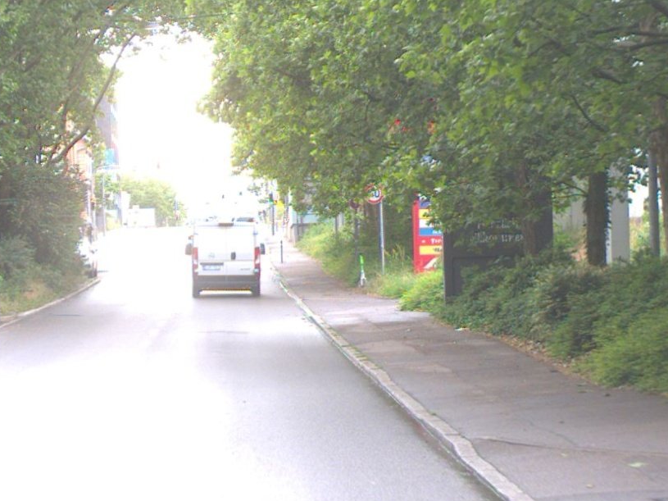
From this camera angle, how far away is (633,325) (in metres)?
32.2

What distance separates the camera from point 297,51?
45.2 m

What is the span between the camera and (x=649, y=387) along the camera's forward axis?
2812cm

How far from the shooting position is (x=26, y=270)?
232ft

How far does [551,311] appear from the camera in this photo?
137 ft

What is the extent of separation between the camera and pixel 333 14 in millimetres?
44974

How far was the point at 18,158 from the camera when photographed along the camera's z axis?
7437cm
